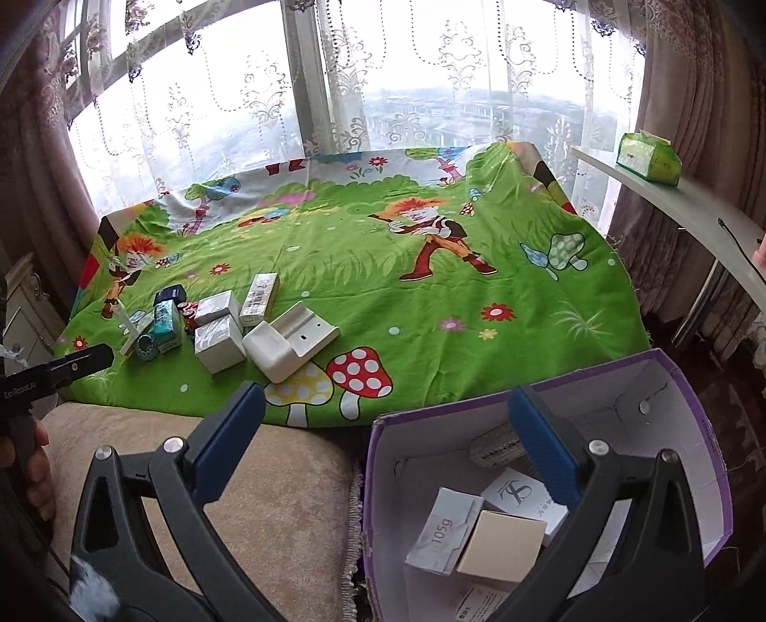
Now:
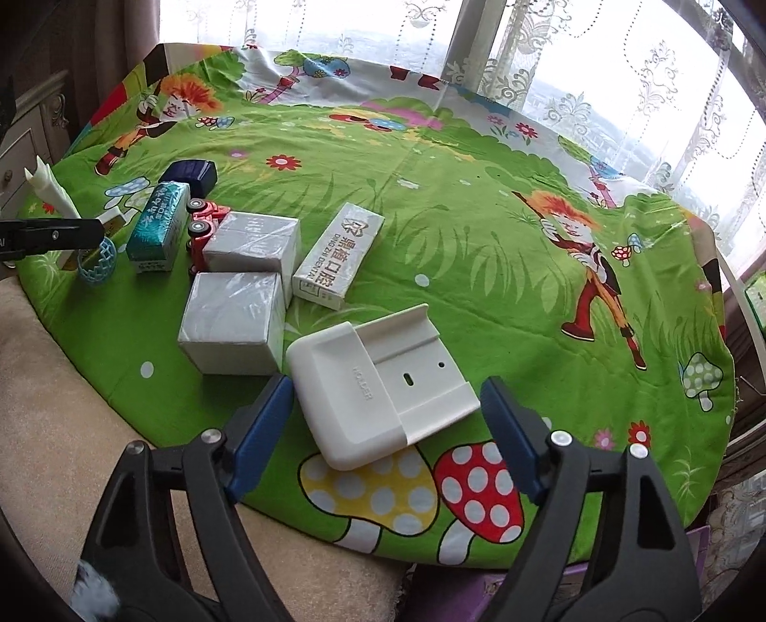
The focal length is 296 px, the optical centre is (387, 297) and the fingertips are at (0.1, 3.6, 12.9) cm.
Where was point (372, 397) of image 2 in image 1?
[278, 342]
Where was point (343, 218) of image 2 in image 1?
[255, 282]
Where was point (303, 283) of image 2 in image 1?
[244, 317]
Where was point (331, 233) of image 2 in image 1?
[251, 291]
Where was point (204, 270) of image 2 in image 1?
[197, 327]
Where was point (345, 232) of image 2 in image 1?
[258, 288]
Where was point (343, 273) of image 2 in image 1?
[261, 305]
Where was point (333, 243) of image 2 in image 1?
[253, 295]
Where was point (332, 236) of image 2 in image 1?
[252, 293]
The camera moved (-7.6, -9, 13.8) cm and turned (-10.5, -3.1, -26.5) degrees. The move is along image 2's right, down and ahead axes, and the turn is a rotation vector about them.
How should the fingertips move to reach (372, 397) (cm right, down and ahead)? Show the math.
Match in image 1: (278, 342)
Lens distortion: small
Corrected for the turn = (278, 342) rotated by (10.5, 3.1, 26.5) degrees = (299, 240)
Parallax in y = 240 - 397 = -157 px
Pixels from centre = 240 - 297 = -57 px
Depth = (focal length × move down - pixels from centre × move ahead) / parallax = (296 × (-9) - (-57) × 13.8) / (-157) = (-2664 - (-786.6)) / (-157) = -1877.4 / (-157) = 12.0 cm
Right of the camera ≈ -0.6 cm
Down from the camera ≈ 4.2 cm
Offset = (right, down, depth) - fingertips = (-0.6, 4.2, 12.0) - (0.1, 3.6, 12.9) = (-0.7, 0.6, -0.9) cm
Between the fingers? yes
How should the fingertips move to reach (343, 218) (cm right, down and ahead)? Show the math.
Match in image 1: (255, 282)
Lens distortion: too large to triangulate
Estimated depth ≈ 18.9 cm
Right of the camera ≈ -2.9 cm
Down from the camera ≈ -5.2 cm
Offset = (right, down, depth) - fingertips = (-2.9, -5.2, 18.9) - (0.1, 3.6, 12.9) = (-3.0, -8.8, 6.0) cm
Between the fingers? no
